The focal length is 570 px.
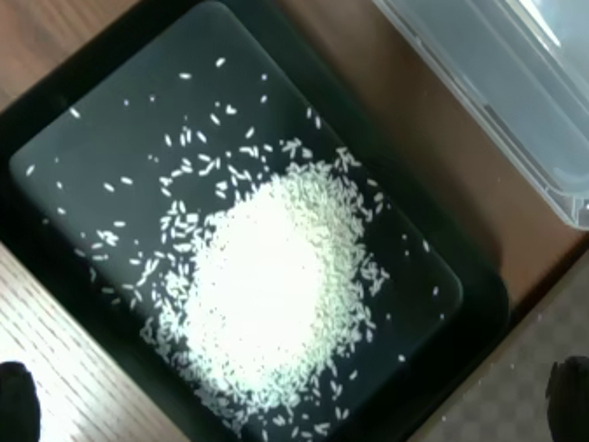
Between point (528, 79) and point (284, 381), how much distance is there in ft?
0.728

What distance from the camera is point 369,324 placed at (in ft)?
1.164

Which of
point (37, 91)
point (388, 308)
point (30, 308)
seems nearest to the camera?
point (37, 91)

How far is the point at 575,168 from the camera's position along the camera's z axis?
33.6 cm

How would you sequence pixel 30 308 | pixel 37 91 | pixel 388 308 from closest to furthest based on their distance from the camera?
pixel 37 91 < pixel 30 308 < pixel 388 308

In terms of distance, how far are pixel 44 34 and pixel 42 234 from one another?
0.380 feet

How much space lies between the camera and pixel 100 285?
1.076 feet

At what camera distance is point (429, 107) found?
0.359 meters

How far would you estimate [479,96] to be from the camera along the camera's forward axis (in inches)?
14.05

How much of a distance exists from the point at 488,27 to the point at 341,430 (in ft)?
0.814

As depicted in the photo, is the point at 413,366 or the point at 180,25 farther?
the point at 413,366

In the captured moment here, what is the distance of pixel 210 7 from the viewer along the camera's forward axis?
330 mm

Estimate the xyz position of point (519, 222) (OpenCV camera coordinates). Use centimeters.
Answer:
(14.7, 0.1, 37.1)

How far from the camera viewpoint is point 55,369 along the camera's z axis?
0.328 meters

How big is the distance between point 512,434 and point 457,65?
239mm

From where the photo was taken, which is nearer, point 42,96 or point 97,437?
point 42,96

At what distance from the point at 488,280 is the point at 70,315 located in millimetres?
244

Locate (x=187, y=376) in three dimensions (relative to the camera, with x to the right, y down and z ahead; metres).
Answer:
(-0.063, 0.091, 0.338)

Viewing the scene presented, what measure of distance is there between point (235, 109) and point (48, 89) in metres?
0.104

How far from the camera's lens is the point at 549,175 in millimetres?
365

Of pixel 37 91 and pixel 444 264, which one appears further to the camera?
pixel 444 264

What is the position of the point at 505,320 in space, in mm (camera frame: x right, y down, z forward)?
(127, 59, 345)

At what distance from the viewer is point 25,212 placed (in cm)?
32.0
